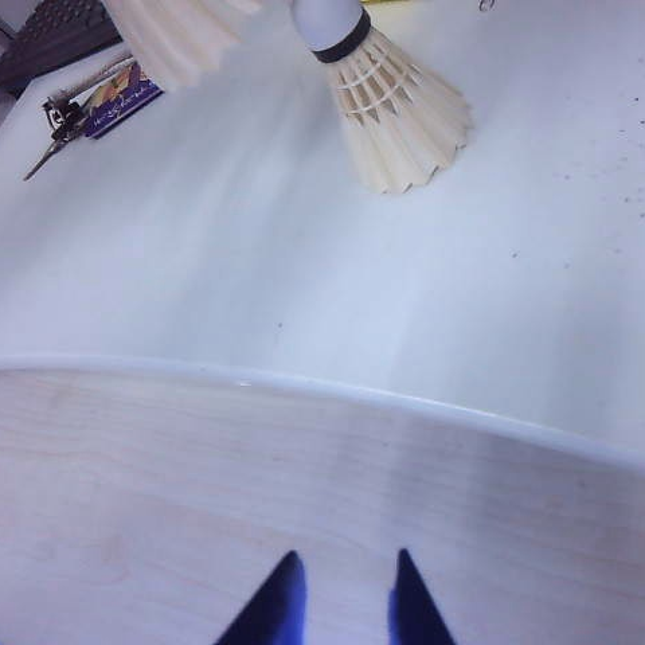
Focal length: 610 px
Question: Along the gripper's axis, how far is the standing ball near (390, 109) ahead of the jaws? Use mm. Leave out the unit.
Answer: 199

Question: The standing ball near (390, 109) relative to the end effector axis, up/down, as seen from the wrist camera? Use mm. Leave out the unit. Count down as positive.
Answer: -24

